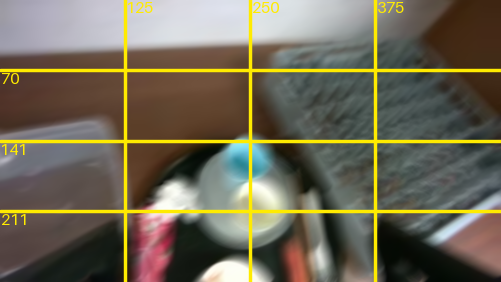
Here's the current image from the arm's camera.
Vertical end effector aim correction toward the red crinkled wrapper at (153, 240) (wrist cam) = down
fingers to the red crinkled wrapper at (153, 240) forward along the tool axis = 8.4 inches
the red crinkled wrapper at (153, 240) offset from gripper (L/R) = 6.0 inches left
